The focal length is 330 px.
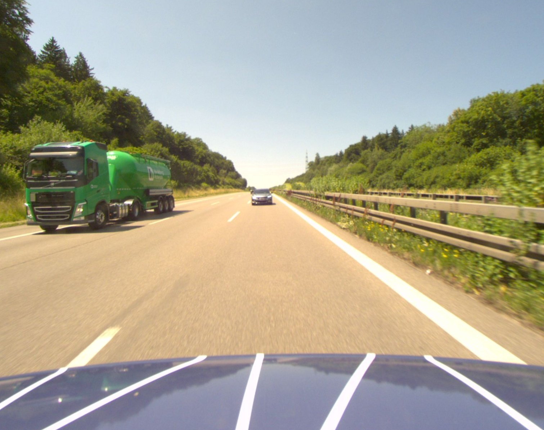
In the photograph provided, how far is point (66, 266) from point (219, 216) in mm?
12174

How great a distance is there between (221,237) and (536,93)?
61.5 m

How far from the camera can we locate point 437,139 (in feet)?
225

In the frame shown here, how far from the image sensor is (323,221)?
1485 cm

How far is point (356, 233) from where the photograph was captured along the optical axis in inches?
402

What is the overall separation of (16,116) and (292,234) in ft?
179

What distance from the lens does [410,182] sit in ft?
221

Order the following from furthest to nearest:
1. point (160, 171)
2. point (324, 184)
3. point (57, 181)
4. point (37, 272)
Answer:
point (160, 171), point (324, 184), point (57, 181), point (37, 272)

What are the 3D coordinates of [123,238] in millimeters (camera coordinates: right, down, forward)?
(-5331, 829, 11610)

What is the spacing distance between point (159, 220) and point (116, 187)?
9.23 feet

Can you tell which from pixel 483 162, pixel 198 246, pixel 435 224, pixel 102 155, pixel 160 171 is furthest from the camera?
pixel 483 162

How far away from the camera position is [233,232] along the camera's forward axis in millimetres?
12333

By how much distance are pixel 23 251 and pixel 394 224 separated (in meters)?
10.5

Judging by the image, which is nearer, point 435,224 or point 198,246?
point 435,224

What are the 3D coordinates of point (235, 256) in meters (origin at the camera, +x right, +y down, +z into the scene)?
(-0.92, 0.98, 8.06)

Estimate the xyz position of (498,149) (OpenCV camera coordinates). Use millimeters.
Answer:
(33704, -9908, 49546)

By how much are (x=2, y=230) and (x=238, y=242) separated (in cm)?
1300

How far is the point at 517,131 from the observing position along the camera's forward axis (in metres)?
53.4

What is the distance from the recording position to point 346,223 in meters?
11.6

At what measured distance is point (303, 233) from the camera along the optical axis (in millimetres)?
11406

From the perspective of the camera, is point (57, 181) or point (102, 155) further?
point (102, 155)

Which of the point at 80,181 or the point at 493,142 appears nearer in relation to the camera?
the point at 80,181

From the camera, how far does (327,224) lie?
1371cm
